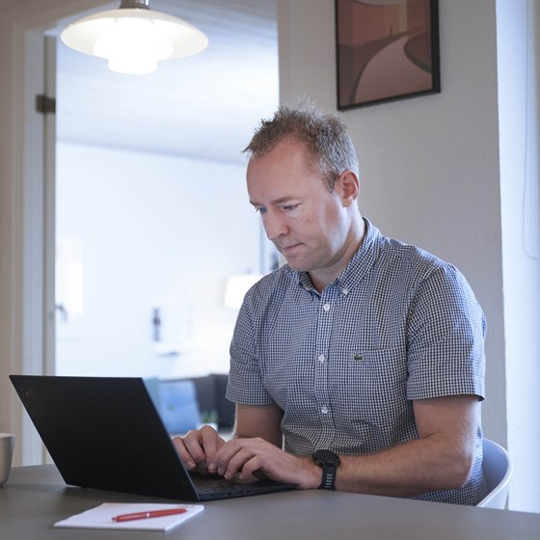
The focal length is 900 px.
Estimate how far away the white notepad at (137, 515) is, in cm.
124.1
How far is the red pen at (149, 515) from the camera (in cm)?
125.4
